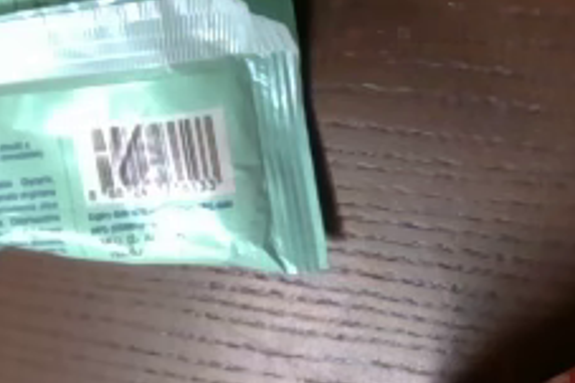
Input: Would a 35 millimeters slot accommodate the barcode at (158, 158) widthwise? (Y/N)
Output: Y
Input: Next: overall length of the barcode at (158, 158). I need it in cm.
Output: About 3 centimeters
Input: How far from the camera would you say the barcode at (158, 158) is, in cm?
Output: About 15 centimeters
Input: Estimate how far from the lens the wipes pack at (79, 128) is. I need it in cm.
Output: About 15 centimeters
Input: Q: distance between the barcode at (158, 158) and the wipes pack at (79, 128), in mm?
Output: About 16 millimeters
